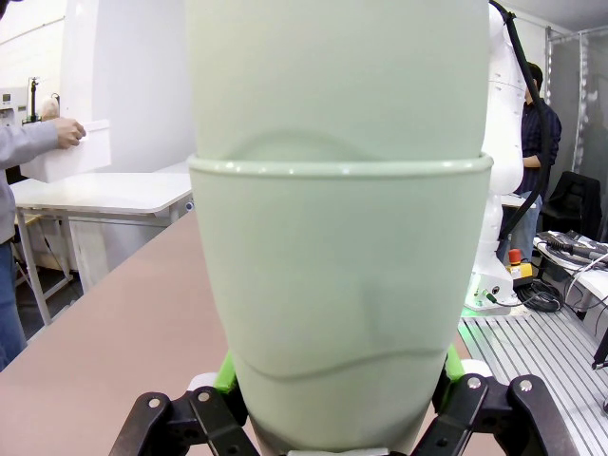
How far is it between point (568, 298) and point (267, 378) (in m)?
1.121

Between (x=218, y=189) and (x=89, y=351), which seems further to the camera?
(x=89, y=351)

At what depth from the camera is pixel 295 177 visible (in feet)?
0.198

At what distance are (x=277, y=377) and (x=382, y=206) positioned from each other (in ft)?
0.167

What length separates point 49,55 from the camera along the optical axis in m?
2.205

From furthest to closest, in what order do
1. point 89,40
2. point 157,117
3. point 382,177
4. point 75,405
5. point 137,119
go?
point 157,117, point 137,119, point 89,40, point 75,405, point 382,177

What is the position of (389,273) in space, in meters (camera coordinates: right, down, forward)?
(0.017, 0.008, 0.068)

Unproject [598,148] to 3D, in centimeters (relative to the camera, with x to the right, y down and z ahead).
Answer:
(274.8, -80.3, 231.5)

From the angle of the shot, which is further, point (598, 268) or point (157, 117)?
point (157, 117)

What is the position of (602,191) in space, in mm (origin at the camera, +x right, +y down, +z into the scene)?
(2553, -368, 2144)

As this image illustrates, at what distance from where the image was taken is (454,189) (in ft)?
0.208

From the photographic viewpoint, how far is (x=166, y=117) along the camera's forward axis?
2481 mm

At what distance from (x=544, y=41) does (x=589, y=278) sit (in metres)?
3.782

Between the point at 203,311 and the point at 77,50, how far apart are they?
6.197ft

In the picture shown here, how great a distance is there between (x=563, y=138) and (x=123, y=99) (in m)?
4.023

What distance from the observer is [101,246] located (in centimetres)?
183.8

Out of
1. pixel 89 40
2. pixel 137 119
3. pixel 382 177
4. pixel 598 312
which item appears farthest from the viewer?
pixel 137 119

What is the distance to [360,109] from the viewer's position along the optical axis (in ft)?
0.188

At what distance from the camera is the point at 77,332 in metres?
0.404

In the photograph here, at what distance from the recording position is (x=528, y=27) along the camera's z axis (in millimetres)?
2816

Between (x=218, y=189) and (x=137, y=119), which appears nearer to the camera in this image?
(x=218, y=189)

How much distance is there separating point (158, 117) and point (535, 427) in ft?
8.977

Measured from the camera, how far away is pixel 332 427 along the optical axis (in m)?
0.086
